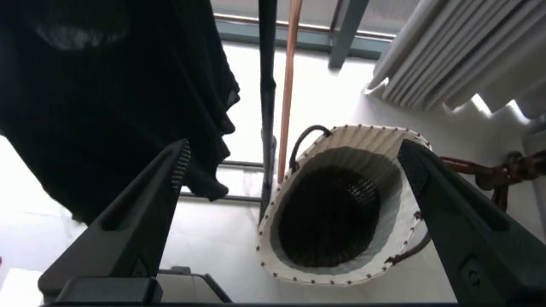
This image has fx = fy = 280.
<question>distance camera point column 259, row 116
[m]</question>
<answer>Its depth is about 1.191 m.</answer>
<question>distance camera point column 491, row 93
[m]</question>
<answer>Its depth is about 1.128 m.</answer>
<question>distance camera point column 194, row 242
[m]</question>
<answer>Its depth is about 1.047 m.</answer>
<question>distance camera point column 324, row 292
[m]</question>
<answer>Its depth is about 1.010 m.</answer>
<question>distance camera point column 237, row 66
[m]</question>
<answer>Its depth is about 1.259 m.</answer>
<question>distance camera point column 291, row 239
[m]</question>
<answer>Its depth is about 1.023 m.</answer>
